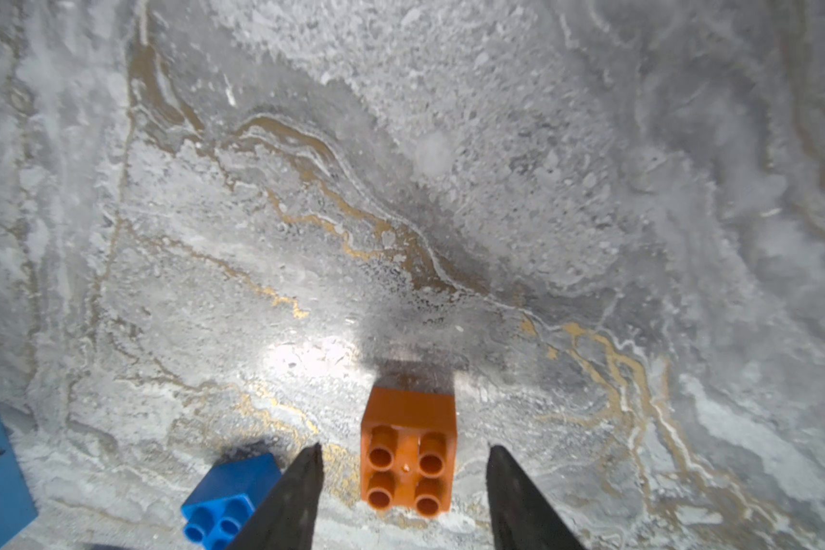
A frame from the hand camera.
Query: How far does the camera sit from the blue brick near (225, 498)?
Result: That's 4.9 inches.
Query: Estimate the sideways and vertical offset of the blue brick near (225, 498) from the gripper's line of sight.
Result: Move the gripper 2.8 inches to the left and 1.4 inches down.
